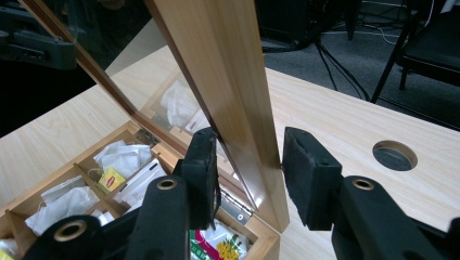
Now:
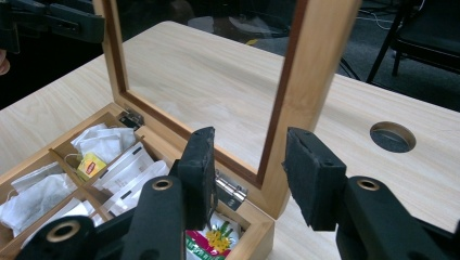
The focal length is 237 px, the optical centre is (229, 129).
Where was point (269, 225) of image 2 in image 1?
[275, 239]
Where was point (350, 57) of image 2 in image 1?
[357, 72]
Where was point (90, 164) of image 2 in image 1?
[110, 178]
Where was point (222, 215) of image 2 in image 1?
[231, 228]
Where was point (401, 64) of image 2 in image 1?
[409, 78]
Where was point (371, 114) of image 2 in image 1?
[374, 133]
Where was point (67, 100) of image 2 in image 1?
[86, 115]
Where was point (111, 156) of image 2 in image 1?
[129, 171]
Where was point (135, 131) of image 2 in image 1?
[151, 148]
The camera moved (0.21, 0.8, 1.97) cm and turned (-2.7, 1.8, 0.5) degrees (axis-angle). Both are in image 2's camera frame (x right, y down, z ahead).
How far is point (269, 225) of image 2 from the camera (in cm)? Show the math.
In image 1: (275, 239)
Lens distortion: small
Without the rotation = (275, 239) rotated by (2.7, -1.8, -0.5) degrees = (267, 225)
Parallax in x = 267 - 269 = -2 px, too small to triangulate
Estimated depth: about 16.6 cm
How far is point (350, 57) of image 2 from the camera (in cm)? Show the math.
In image 1: (357, 72)
Lens distortion: small
Without the rotation = (357, 72) rotated by (2.7, -1.8, -0.5) degrees = (349, 60)
Parallax in y = 60 - 57 = 3 px, too small to triangulate
Estimated depth: about 142.0 cm
